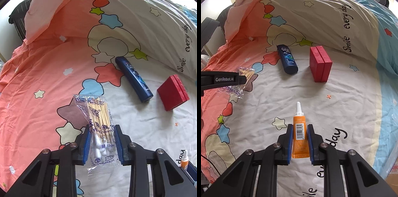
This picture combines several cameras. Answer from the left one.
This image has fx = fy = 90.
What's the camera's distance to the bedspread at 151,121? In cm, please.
18.7 centimetres
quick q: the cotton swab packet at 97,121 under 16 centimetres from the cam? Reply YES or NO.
YES
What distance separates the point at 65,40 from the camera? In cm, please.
29.3 centimetres
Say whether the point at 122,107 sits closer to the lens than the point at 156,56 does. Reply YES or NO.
YES
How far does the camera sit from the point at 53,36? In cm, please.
27.3 centimetres
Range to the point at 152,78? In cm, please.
23.8 centimetres
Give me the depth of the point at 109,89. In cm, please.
22.2 centimetres
